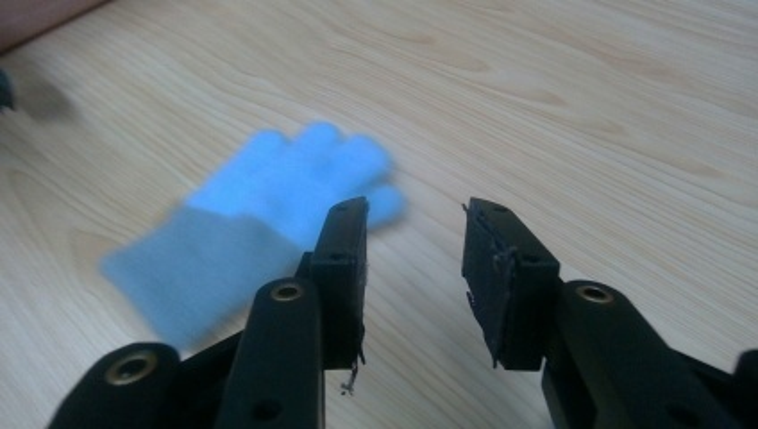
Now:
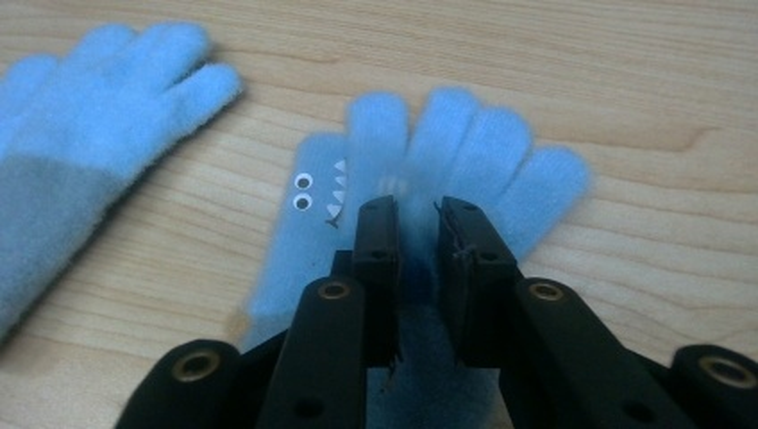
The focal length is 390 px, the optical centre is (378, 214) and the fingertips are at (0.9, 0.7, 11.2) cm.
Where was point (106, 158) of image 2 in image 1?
[303, 237]
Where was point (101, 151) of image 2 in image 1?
[301, 230]
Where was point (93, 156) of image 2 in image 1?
[295, 233]
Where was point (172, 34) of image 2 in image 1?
[367, 145]
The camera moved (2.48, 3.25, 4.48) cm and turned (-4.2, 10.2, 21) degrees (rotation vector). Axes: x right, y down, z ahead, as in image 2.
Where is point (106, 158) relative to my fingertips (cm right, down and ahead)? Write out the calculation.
Same point in image 1: (303, 237)
Lens distortion: small
Without the rotation = (303, 237) rotated by (4.2, -10.2, -21) degrees = (239, 249)
Parallax in x = 239 - 106 = 133 px
Pixels from centre = 239 - 378 = -139 px
Depth = (focal length * move right - pixels from centre * move ahead) / parallax = (390 * 2.48 - (-139) * 4.48) / 133 = (967.2 - (-622.72)) / 133 = 1589.92 / 133 = 12.0 cm
Right of the camera = (x - centre x) * depth / focal length = (106 - 378) * 12.0 / 390 = -8.4 cm
Down from the camera = (y - centre y) * depth / focal length = (158 - 214) * 12.0 / 390 = -1.7 cm
Offset = (right, down, depth) - fingertips = (-8.4, -1.7, 12.0) - (0.9, 0.7, 11.2) = (-9.3, -2.4, 0.8) cm
Between the fingers? no
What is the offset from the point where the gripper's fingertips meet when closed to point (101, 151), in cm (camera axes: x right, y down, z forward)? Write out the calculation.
Same point in image 1: (301, 230)
Lens distortion: small
Without the rotation = (301, 230) rotated by (4.2, -10.2, -21) degrees = (234, 243)
Parallax in x = 234 - 101 = 133 px
Pixels from centre = 234 - 378 = -144 px
Depth = (focal length * move right - pixels from centre * move ahead) / parallax = (390 * 2.48 - (-144) * 4.48) / 133 = (967.2 - (-645.12)) / 133 = 1612.32 / 133 = 12.1 cm
Right of the camera = (x - centre x) * depth / focal length = (101 - 378) * 12.1 / 390 = -8.6 cm
Down from the camera = (y - centre y) * depth / focal length = (151 - 214) * 12.1 / 390 = -2.0 cm
Offset = (right, down, depth) - fingertips = (-8.6, -2.0, 12.1) - (0.9, 0.7, 11.2) = (-9.5, -2.7, 0.9) cm
Between the fingers? no
